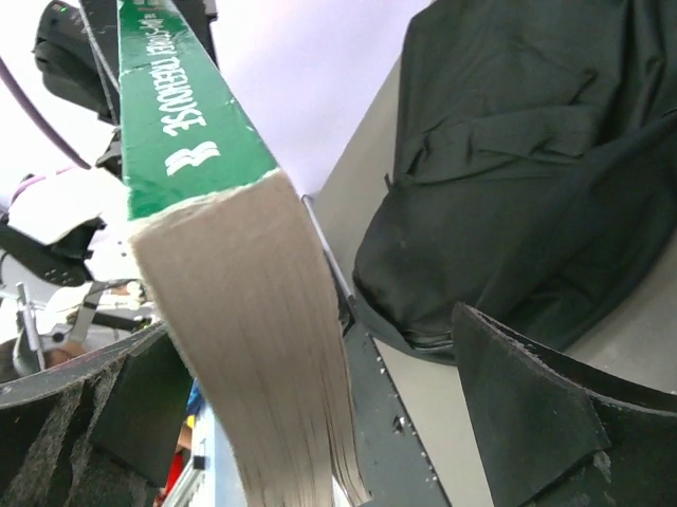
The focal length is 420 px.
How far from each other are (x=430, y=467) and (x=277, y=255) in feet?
1.23

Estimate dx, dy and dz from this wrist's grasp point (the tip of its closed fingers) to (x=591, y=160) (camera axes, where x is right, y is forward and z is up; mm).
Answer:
(170, 121, 84)

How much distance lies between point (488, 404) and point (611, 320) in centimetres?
22.6

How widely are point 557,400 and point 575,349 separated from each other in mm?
257

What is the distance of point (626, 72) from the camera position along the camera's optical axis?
312 millimetres

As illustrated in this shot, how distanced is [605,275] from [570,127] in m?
0.13

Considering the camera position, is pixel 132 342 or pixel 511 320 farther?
pixel 511 320

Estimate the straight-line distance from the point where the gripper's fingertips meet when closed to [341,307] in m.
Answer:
0.43

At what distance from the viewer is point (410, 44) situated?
0.50m

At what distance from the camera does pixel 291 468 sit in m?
0.09

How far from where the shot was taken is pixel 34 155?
0.70 m

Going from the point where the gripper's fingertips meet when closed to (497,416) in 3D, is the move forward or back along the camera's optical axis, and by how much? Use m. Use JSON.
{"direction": "back", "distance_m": 0.040}

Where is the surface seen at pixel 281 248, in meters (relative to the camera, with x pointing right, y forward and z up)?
(-0.008, 0.061, 0.001)

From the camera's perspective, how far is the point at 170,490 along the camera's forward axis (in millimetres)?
877

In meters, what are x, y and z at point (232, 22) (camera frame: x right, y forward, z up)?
(-0.176, 0.680, 0.389)

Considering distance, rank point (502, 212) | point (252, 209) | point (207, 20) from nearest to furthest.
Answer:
point (252, 209) → point (207, 20) → point (502, 212)

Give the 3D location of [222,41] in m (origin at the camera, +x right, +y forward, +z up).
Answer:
(-0.195, 0.692, 0.363)

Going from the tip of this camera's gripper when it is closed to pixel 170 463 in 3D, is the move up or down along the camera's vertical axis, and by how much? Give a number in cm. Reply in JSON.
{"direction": "down", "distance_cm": 4.0}

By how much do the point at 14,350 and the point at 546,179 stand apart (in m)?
0.88

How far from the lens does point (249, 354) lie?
0.07 meters

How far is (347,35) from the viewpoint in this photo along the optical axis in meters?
0.73

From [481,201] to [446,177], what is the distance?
60 millimetres

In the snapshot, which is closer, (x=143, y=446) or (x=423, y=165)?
(x=143, y=446)

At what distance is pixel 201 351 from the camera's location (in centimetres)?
6.4

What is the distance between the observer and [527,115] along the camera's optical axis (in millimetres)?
362

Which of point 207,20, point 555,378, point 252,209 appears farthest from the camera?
point 207,20

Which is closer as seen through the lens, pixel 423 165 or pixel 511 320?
pixel 511 320
